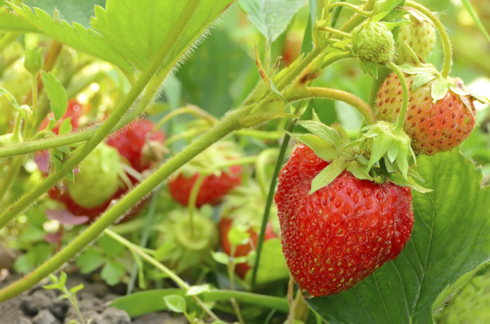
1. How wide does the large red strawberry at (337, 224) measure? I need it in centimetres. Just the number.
3.8
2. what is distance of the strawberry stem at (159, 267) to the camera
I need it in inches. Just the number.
11.0
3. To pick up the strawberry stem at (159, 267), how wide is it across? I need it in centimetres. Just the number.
0.2
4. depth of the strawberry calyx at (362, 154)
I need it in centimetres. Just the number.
21.5
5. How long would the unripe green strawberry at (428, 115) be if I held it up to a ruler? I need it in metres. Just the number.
0.028
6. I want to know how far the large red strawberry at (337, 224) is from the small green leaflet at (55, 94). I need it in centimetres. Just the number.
9.2
